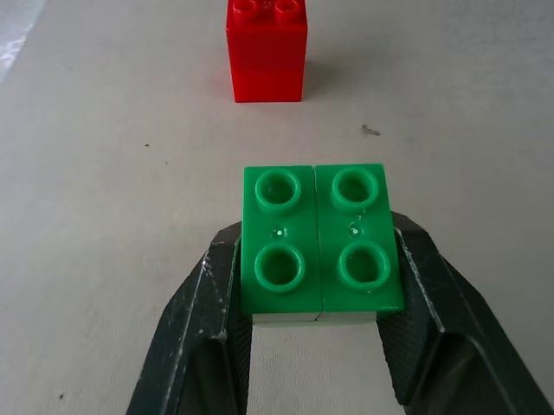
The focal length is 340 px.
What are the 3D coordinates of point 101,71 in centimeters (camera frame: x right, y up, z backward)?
(-8.4, 6.6, -16.2)

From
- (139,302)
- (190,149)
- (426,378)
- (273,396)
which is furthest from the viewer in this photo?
(190,149)

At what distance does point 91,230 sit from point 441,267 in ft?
0.379

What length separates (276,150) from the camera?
140 mm

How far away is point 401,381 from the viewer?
7.3 centimetres

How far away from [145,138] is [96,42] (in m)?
0.071

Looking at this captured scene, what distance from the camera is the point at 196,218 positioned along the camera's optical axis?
0.415ft

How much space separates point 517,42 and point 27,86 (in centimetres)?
24.1

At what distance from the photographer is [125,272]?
117mm

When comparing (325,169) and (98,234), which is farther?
(98,234)

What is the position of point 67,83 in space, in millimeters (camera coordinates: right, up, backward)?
(-98, 59, -158)

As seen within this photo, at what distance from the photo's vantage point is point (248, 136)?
0.144 meters

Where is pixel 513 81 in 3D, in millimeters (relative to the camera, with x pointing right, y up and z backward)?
(112, 60, -159)

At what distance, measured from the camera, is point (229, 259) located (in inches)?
2.91

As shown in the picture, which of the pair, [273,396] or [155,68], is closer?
[273,396]

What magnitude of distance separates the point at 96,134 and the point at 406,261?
13.4 centimetres

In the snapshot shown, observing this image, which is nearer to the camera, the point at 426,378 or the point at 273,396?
the point at 426,378

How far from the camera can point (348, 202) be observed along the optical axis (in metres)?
0.074

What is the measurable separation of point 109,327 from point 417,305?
9.4 cm

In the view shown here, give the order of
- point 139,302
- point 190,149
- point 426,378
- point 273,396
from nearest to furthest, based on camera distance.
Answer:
point 426,378, point 273,396, point 139,302, point 190,149

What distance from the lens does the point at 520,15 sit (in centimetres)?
18.3

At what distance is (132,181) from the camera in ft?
0.439
